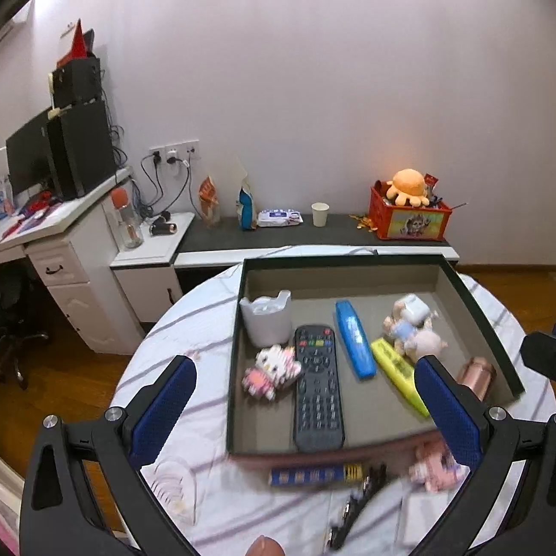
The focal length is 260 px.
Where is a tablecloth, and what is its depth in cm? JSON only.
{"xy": [207, 432], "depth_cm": 21.1}
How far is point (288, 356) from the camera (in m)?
0.252
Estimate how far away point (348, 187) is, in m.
1.154
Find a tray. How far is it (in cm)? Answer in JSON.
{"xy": [236, 342], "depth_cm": 23.9}
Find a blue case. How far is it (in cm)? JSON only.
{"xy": [354, 339], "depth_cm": 28.2}
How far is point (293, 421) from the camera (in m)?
0.226
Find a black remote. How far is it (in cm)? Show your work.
Position in the image: (318, 387)
Edge pixels: (295, 388), (340, 388)
Size in pixels = 340 − 295 = 45 px
Actual size ≈ 4.2 cm
Depth = focal length × actual size / size in pixels = 260 × 4.2 / 45 = 24.3 cm
